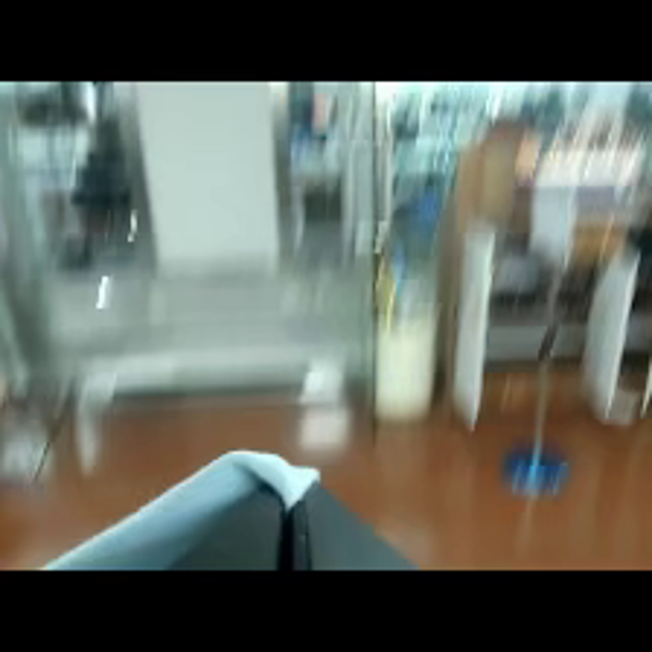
(1) What's the depth to the surface at column 330, row 510? A rough figure will do.
Solution: 6 inches
(2) Depth estimate for the surface at column 336, row 542, please. A rough figure will do.
Solution: 6 inches
